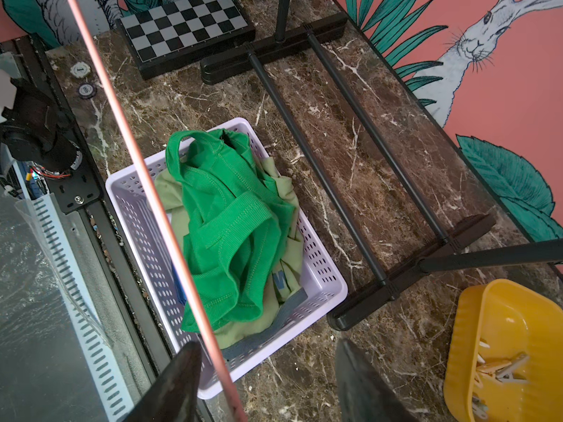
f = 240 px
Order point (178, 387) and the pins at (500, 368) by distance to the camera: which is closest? Point (178, 387)
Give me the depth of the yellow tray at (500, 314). 18.9 in
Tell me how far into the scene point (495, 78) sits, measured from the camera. 20.2 in
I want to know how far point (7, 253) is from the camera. 14.5 in
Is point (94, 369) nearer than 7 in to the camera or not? No
